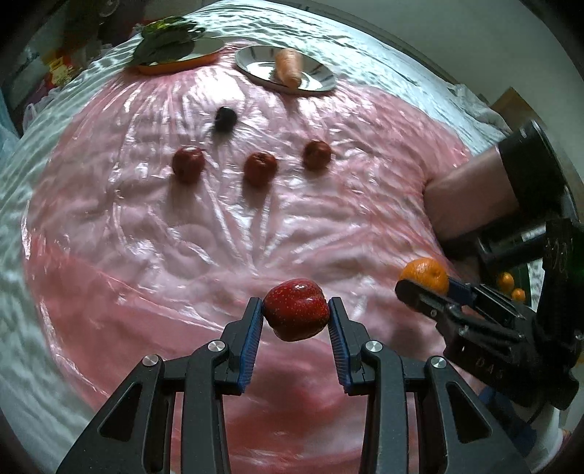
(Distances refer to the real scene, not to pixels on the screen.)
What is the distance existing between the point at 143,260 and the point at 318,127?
24.5 cm

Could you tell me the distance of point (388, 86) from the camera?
0.411 metres

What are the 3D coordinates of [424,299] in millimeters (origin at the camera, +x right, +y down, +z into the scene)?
(91, 37, 133)

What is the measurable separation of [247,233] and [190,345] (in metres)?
0.096

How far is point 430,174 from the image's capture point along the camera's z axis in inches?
12.47

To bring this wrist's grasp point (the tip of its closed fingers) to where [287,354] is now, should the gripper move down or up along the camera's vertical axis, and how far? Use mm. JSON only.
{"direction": "down", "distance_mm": 40}

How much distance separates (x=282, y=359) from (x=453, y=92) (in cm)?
154.0

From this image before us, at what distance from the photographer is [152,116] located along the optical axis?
18.0cm

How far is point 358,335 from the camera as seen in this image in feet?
0.273

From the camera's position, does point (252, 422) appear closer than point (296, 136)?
Yes

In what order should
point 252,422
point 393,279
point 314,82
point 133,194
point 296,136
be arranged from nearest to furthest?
1. point 252,422
2. point 133,194
3. point 393,279
4. point 296,136
5. point 314,82

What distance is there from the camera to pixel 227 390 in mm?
62

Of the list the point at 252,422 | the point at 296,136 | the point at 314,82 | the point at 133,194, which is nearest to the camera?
the point at 252,422

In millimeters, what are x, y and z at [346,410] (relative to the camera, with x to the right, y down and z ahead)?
(40, 122, 130)

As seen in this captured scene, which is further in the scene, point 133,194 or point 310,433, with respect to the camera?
point 133,194

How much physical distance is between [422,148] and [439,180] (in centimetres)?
8.2

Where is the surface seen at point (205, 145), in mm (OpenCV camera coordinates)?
(-88, -101, 197)

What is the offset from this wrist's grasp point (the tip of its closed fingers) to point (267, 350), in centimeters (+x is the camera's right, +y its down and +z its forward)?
(-1.7, 3.7, 1.0)

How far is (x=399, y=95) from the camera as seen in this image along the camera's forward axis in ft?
1.328

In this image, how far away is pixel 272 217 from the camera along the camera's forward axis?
0.632 feet

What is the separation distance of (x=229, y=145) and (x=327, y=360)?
215 millimetres

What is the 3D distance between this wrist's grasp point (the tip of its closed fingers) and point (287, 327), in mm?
30

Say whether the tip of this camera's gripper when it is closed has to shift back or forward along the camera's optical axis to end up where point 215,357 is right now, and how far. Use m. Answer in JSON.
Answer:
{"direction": "back", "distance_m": 0.062}

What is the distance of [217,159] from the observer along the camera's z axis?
0.650 feet

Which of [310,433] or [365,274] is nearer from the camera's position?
[310,433]

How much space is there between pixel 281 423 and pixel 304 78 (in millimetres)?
476

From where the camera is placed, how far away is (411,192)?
0.273m
